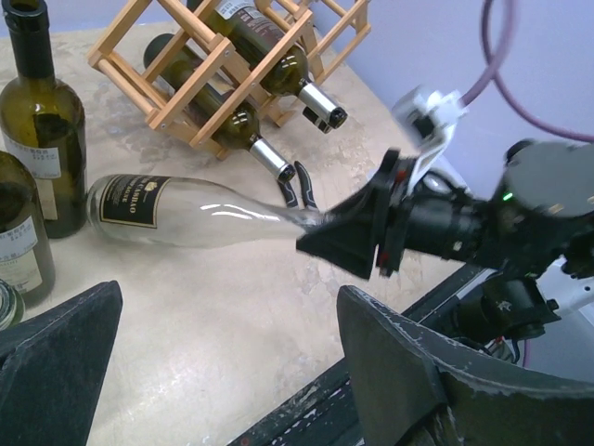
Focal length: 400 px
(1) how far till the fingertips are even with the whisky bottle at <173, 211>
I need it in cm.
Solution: 21.6 centimeters
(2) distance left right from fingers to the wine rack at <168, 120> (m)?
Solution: Left by 0.081 meters
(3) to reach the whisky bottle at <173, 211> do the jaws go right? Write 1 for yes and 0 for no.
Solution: 0
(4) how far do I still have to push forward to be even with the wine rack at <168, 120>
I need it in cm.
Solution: 30.2 centimeters
